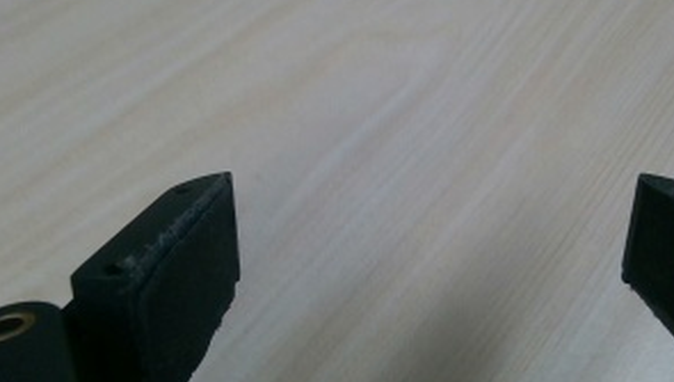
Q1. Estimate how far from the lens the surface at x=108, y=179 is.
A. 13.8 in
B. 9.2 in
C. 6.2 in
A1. C

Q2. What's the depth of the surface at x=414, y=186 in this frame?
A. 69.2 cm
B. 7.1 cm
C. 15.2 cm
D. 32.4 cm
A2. C

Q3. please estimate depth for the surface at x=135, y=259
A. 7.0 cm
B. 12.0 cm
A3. A

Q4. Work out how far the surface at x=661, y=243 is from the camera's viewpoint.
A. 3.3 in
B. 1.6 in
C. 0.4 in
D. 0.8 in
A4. A

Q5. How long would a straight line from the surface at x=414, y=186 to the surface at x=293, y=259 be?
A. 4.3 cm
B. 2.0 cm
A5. A

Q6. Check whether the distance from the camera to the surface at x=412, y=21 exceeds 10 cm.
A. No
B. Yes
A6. B

